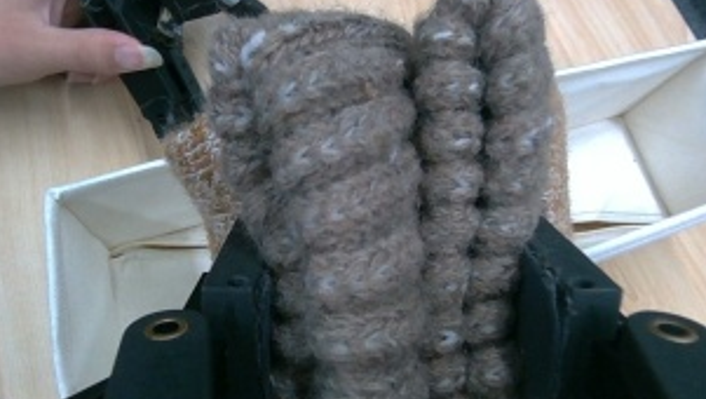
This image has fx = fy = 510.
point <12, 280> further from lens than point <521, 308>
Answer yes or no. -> yes
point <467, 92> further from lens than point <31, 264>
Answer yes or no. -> no
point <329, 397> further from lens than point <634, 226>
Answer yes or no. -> no
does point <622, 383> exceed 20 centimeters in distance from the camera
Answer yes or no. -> no
